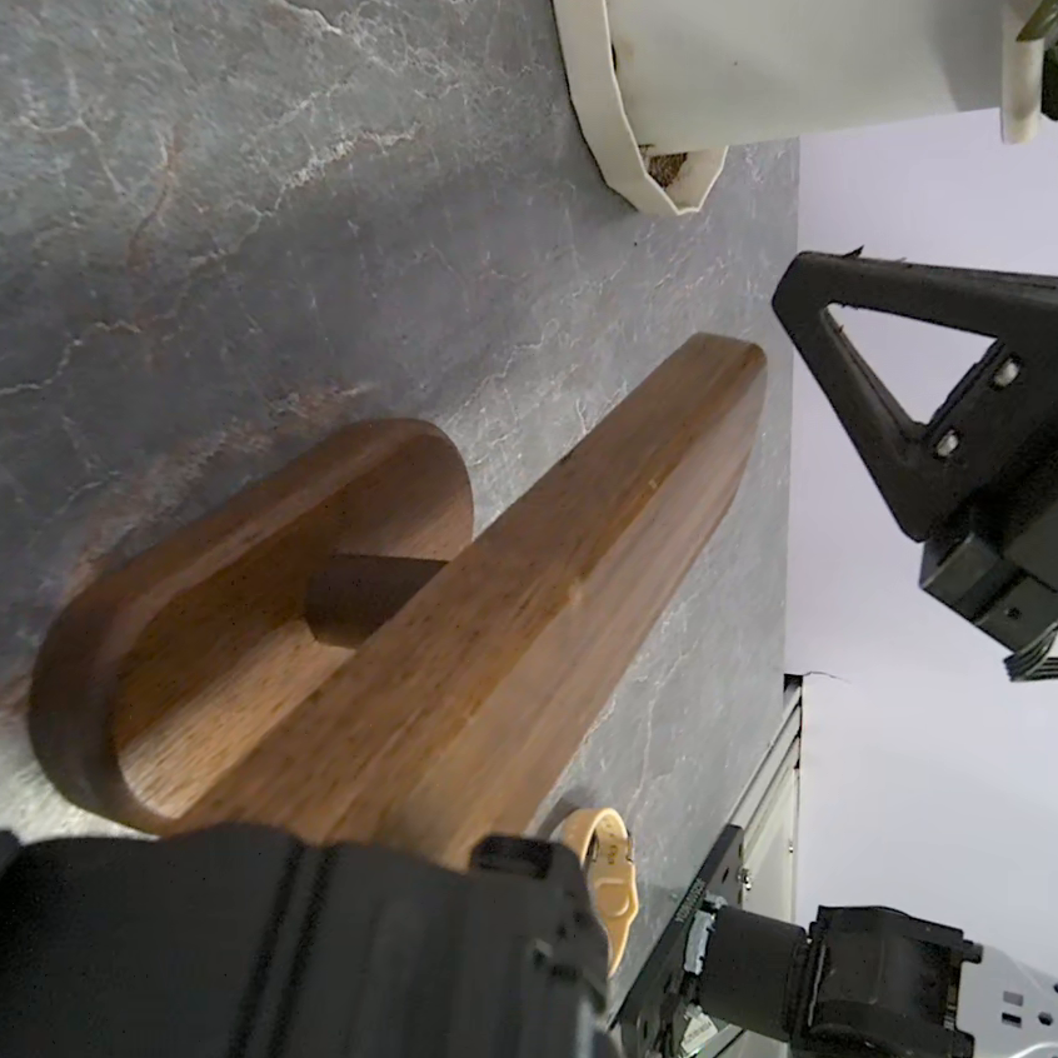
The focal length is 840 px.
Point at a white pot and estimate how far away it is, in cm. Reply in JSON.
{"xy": [768, 3], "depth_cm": 26.5}
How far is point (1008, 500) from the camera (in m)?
0.197
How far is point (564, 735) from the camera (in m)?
0.141
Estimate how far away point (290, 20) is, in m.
0.193
